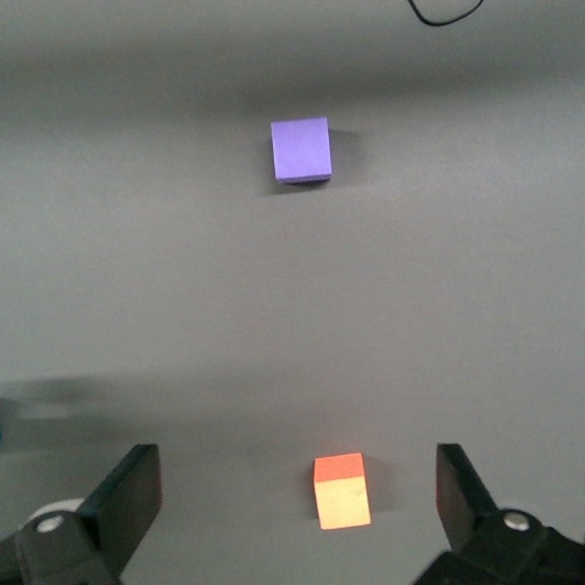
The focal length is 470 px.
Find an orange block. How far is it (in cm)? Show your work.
Position in the image: (341, 491)
Opposite edges: (315, 495), (367, 488)
Size in the image = sqrt((367 - 315)**2 + (495 - 488)**2) = 52 px
True size ~ 6.3 cm
Distance from the camera = focal length * true size / size in the image = 470 * 6.3 / 52 = 56.9 cm
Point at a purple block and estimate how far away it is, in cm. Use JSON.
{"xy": [301, 149], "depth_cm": 51.4}
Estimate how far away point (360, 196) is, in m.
0.571
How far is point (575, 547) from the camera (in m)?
0.102
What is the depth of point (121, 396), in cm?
61.0
